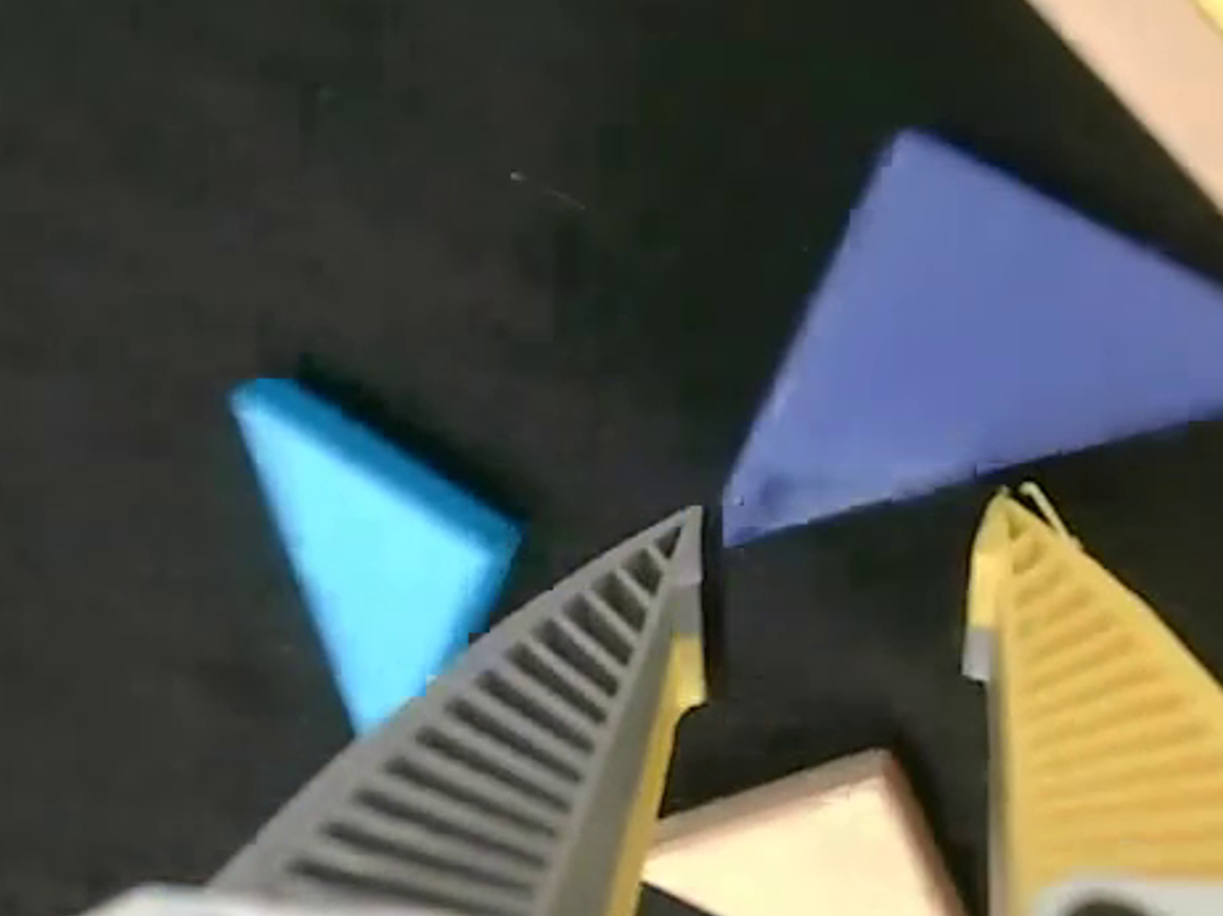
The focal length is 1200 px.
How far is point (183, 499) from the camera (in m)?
0.15
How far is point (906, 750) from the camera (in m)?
0.14
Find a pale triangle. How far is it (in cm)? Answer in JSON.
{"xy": [808, 885], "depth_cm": 13.4}
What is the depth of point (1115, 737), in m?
0.09
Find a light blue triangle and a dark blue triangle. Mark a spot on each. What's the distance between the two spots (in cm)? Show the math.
Light blue triangle: pixel (371, 528), depth ≈ 13.3 cm
Dark blue triangle: pixel (1020, 340), depth ≈ 12.3 cm
Gap across the image ≈ 7.2 cm
Depth gap = 13.3 − 12.3 = 1.0 cm
Straight-line distance = √(gap across the image² + depth gap²) = √(7.2² + 1.0²) = 7.3 cm
